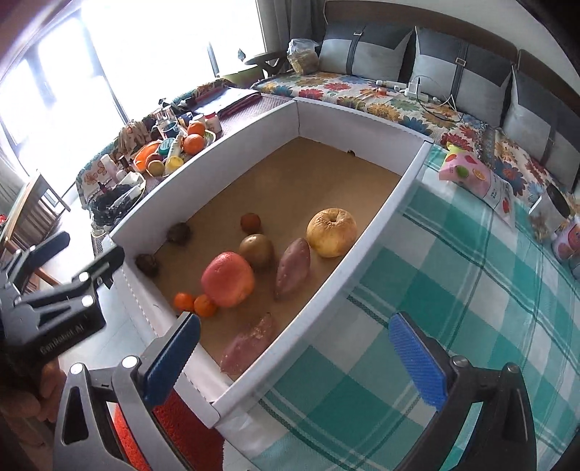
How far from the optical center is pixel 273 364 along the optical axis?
15.7 cm

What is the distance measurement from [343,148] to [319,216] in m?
0.23

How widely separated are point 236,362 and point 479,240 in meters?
0.42

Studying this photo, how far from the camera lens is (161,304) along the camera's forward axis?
26.0 centimetres

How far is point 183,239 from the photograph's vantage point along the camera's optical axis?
0.34 meters

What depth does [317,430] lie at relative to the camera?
0.641 ft

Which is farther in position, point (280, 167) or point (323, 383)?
point (280, 167)

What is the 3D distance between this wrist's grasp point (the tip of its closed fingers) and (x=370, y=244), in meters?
0.11

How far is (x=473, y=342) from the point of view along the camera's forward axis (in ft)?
0.71

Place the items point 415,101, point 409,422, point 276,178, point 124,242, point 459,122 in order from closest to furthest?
point 409,422 → point 124,242 → point 276,178 → point 459,122 → point 415,101

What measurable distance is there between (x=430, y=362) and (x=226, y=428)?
26.4cm

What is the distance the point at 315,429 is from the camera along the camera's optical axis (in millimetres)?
197

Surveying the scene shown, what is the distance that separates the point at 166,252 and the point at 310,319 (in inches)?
11.56

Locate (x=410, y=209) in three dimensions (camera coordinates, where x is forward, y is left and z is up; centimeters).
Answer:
(34.4, -20.3, 6.8)

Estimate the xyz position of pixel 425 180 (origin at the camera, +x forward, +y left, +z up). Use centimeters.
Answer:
(37.8, -26.4, 13.8)

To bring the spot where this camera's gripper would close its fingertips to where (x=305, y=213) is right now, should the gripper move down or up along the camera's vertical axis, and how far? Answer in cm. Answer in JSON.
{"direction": "up", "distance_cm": 9.4}

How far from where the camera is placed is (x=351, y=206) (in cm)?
35.2

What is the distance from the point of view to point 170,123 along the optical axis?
641 millimetres

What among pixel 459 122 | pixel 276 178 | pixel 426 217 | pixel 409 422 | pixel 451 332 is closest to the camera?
pixel 409 422

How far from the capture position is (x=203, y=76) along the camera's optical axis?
2.28 metres

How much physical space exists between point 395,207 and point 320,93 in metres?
0.91

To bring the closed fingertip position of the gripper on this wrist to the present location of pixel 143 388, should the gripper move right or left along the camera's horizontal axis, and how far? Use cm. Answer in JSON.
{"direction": "left", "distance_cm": 5.5}

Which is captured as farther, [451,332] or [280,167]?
[280,167]

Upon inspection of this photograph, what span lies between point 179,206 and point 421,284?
400 mm

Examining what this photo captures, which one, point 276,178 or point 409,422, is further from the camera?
point 276,178

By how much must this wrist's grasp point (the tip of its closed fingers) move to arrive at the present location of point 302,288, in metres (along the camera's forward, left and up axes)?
(0.160, -0.010, -0.015)

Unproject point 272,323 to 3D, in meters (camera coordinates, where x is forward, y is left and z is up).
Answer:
(0.255, 0.025, -0.088)
